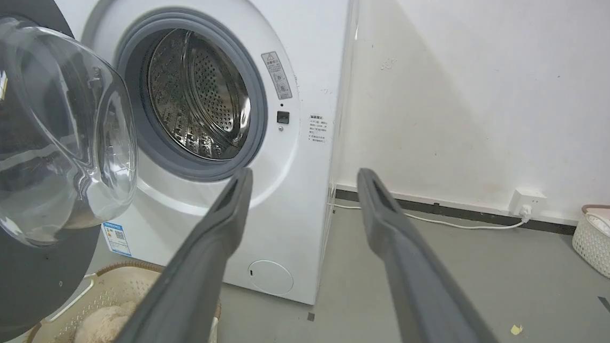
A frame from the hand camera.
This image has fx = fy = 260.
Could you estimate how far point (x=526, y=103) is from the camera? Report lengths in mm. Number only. 824
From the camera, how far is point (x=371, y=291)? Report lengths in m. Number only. 0.734
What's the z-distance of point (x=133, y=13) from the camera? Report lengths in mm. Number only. 452
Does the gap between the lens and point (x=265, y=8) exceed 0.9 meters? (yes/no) No
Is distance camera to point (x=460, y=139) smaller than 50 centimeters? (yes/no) No
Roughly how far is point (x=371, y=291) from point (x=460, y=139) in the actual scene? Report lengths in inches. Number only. 23.5
